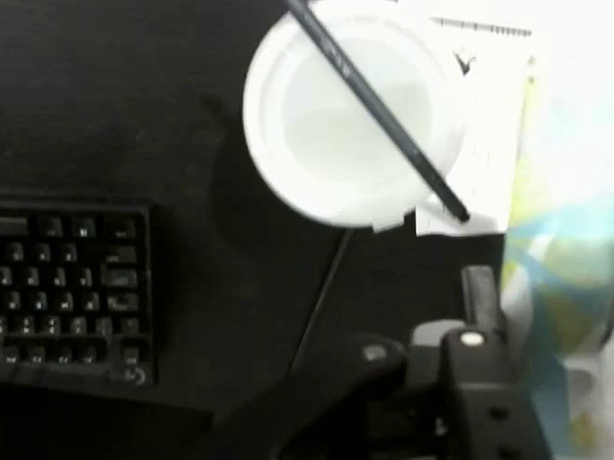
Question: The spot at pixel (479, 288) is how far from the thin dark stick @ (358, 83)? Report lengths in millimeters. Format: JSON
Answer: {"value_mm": 172}

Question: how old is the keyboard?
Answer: can't tell from a photo

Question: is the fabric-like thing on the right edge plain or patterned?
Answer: patterned, blotchy multicolour print

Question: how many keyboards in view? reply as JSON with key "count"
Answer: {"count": 1}

